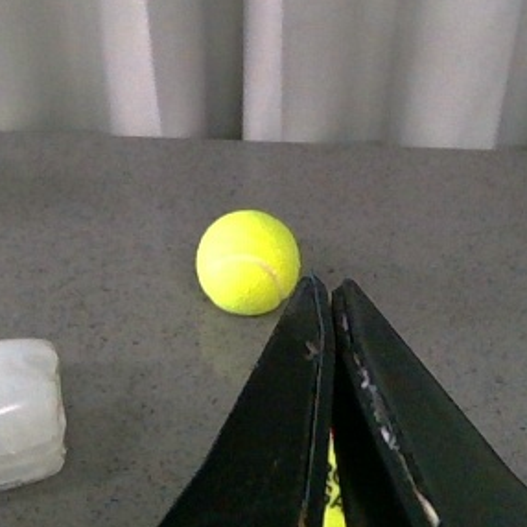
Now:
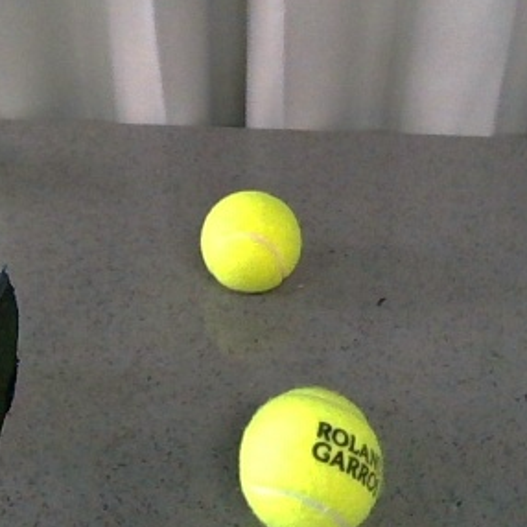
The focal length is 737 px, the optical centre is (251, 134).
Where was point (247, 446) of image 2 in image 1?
hidden
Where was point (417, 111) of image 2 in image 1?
[417, 124]
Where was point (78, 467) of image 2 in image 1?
[68, 502]
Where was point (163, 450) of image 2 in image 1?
[157, 484]
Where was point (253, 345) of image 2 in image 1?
[250, 371]
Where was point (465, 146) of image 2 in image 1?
[466, 159]
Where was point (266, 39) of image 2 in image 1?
[263, 50]
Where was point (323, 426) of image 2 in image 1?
hidden
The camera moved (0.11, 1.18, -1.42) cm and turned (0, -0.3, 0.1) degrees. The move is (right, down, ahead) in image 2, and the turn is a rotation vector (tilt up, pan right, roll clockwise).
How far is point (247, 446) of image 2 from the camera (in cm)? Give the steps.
Match in image 1: hidden, so can't triangulate
Estimated depth ≈ 34.0 cm
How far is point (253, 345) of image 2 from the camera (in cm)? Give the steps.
Match in image 1: (250, 371)
Lens distortion: small
With the camera's turn undone = (250, 371) rotated by (0, 0.3, -0.1) degrees = (254, 371)
Shift in y = 371 − 345 = 26 px
Pixels from centre = 371 − 134 = 237 px
Depth = (focal length × move down − pixels from centre × move ahead) ÷ shift = (737 × 1.18 − 237 × (-1.42)) ÷ 26 = (869.66 − (-336.54)) ÷ 26 = 1206.2 ÷ 26 = 46.4 cm
